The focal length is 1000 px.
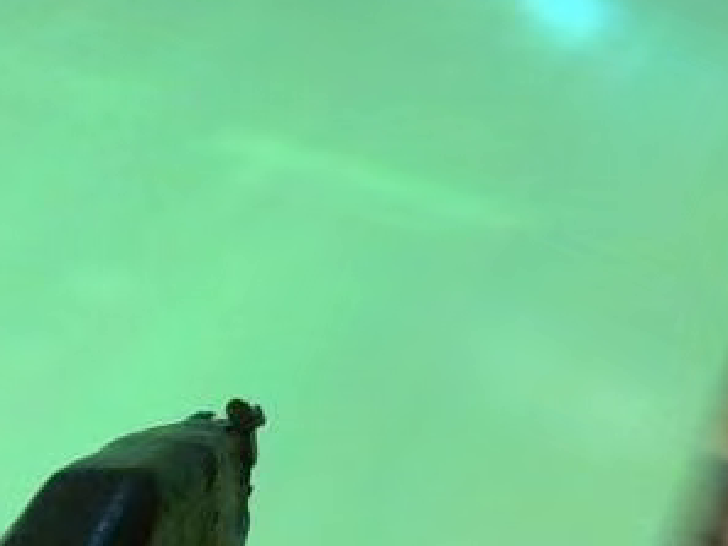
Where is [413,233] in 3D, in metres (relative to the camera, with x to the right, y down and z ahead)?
(0.013, -0.010, 0.266)

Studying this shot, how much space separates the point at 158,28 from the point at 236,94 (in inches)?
2.00

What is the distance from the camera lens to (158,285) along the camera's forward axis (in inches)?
10.41

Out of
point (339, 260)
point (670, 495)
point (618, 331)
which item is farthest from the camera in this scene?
point (339, 260)

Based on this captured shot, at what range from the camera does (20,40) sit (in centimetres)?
35.4

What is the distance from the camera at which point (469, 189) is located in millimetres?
276

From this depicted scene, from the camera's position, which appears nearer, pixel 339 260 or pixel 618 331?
pixel 618 331

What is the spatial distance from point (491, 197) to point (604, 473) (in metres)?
0.094

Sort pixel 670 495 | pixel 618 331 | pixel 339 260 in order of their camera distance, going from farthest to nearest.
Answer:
1. pixel 339 260
2. pixel 618 331
3. pixel 670 495

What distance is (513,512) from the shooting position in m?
0.203

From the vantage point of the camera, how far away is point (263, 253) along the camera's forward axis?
0.879 ft

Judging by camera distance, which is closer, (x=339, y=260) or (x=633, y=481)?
(x=633, y=481)

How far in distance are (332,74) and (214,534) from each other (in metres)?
0.248

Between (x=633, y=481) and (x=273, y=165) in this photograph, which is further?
(x=273, y=165)

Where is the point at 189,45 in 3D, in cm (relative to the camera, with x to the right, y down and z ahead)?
(-5.6, -7.4, 34.3)

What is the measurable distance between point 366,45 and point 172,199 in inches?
3.48

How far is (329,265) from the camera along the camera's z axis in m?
0.262

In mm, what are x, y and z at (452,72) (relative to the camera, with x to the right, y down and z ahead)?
(28, -63, 317)

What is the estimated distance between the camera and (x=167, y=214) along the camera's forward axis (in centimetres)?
28.3

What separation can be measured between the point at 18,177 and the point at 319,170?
0.280 ft

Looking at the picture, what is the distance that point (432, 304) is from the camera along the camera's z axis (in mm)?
248

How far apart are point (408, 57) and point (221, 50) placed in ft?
0.201

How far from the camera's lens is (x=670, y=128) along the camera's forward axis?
0.932 feet
